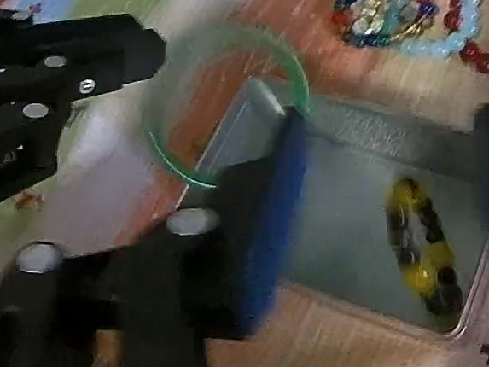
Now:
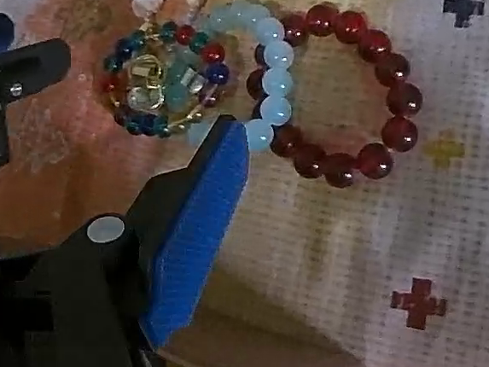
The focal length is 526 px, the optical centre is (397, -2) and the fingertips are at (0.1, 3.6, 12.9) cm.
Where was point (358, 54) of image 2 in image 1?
out of view
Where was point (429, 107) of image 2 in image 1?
out of view
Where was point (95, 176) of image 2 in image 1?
[320, 75]
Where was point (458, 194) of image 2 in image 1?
out of view
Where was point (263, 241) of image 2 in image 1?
[451, 111]
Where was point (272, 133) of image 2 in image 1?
[462, 45]
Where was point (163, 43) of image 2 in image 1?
out of view
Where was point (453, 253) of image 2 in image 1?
out of view
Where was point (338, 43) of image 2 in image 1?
out of view
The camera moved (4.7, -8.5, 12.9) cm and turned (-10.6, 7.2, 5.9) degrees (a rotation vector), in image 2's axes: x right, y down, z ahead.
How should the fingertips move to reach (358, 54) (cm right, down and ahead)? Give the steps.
Same point in image 1: out of view, so can't triangulate
Depth by eye ≈ 20.7 cm
Right of the camera = (x - centre x) * depth / focal length = (358 - 397) * 20.7 / 526 = -1.5 cm
Down from the camera = (y - centre y) * depth / focal length = (54 - (-2)) * 20.7 / 526 = 2.2 cm
From the fingertips = (right, down, depth) - fingertips = (-1.5, 2.2, 20.7) - (0.1, 3.6, 12.9) = (-1.6, -1.4, 7.8) cm
Between the fingers? no
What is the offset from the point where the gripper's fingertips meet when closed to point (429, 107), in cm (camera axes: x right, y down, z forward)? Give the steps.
Same point in image 1: out of view, so can't triangulate
Depth by eye ≈ 19.4 cm
Right of the camera = (x - centre x) * depth / focal length = (429 - 397) * 19.4 / 526 = 1.2 cm
Down from the camera = (y - centre y) * depth / focal length = (107 - (-2)) * 19.4 / 526 = 4.0 cm
From the fingertips = (right, down, depth) - fingertips = (1.2, 4.0, 19.4) - (0.1, 3.6, 12.9) = (1.1, 0.4, 6.5) cm
Between the fingers? no
